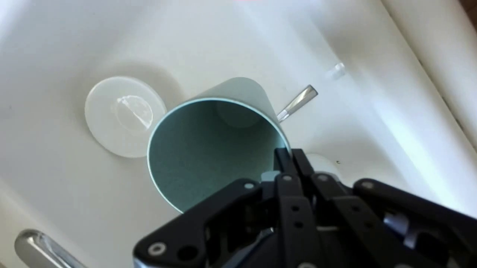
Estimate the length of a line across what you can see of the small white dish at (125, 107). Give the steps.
Physical span ~ 13.6 cm
Opposite edges: (105, 148), (138, 79)
Apparent span = sqrt((138 - 105)**2 + (148 - 79)**2) = 76 px
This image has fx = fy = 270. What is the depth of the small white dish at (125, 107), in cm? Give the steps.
Depth = focal length * physical span / apparent span = 270 * 13.6 / 76 = 48.3 cm
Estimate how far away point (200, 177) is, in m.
0.200
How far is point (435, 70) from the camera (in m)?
0.218
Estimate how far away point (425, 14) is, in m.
0.204
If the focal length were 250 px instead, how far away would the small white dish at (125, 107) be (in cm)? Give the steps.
Depth = focal length * physical span / apparent span = 250 * 13.6 / 76 = 44.7 cm
